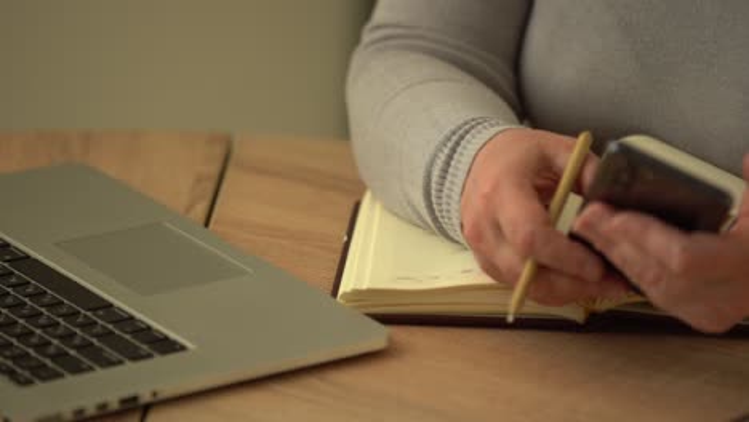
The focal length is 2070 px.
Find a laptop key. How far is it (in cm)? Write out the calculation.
Location: (60, 283)
Opposite edges: (13, 261), (108, 306)
Size in the image = √((108 - 13)² + (306 - 261)²) = 105 px
Actual size ≈ 6.6 cm
Distance from the camera = focal length · actual size / size in the image = 2070 · 6.6 / 105 = 130.1 cm
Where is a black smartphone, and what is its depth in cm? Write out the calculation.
Location: (656, 191)
Opposite edges: (596, 173), (728, 211)
Size in the image = √((728 - 596)² + (211 - 173)²) = 137 px
Actual size ≈ 7.8 cm
Distance from the camera = focal length · actual size / size in the image = 2070 · 7.8 / 137 = 117.9 cm
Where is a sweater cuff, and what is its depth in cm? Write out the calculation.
Location: (456, 171)
Opposite edges: (436, 227), (477, 117)
Size in the image = √((477 - 436)² + (227 - 117)²) = 117 px
Actual size ≈ 7.9 cm
Distance from the camera = focal length · actual size / size in the image = 2070 · 7.9 / 117 = 139.8 cm
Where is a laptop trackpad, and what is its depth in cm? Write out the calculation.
Location: (152, 258)
Opposite edges: (58, 245), (247, 270)
Size in the image = √((247 - 58)² + (270 - 245)²) = 191 px
Actual size ≈ 12.6 cm
Distance from the camera = focal length · actual size / size in the image = 2070 · 12.6 / 191 = 136.6 cm
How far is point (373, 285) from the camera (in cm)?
131.9
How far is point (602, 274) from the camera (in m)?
1.22
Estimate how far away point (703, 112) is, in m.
1.48
